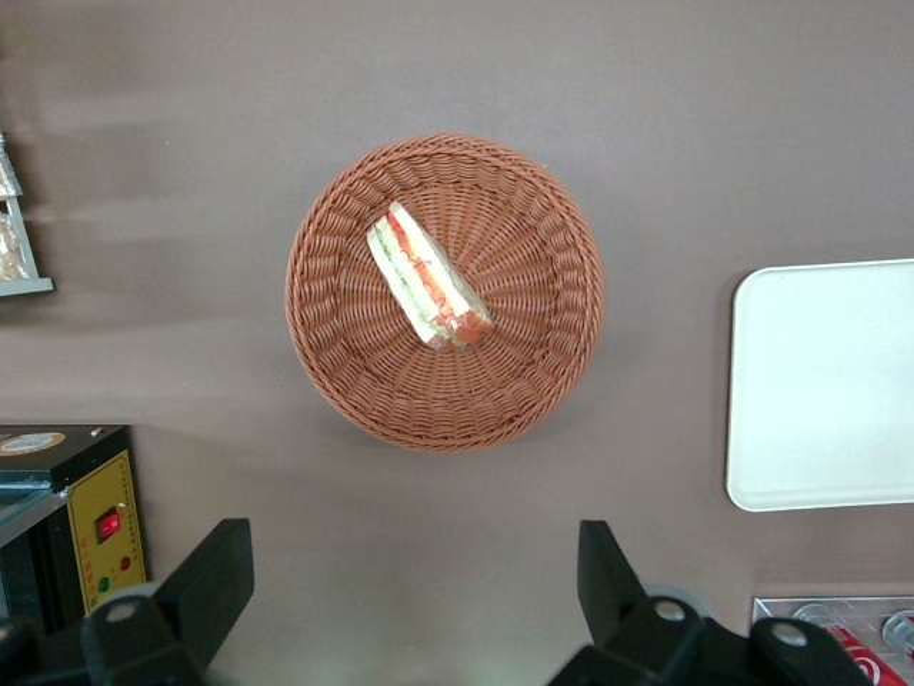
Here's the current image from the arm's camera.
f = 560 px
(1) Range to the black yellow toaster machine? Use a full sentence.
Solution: Along the camera's viewing axis, the black yellow toaster machine is 50.0 cm out.
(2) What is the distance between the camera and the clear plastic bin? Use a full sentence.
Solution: The clear plastic bin lies at roughly 62.9 cm from the camera.
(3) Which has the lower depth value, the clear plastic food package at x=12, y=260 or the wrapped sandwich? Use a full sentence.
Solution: Between the clear plastic food package at x=12, y=260 and the wrapped sandwich, the lens is nearest to the wrapped sandwich.
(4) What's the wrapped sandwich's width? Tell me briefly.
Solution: The wrapped sandwich has a width of 5.5 cm.
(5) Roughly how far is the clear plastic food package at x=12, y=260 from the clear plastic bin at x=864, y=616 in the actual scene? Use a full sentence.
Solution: distance from the clear plastic food package at x=12, y=260 to the clear plastic bin at x=864, y=616 is roughly 99.0 cm
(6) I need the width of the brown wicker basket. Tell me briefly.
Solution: The brown wicker basket measures 29.1 cm across.
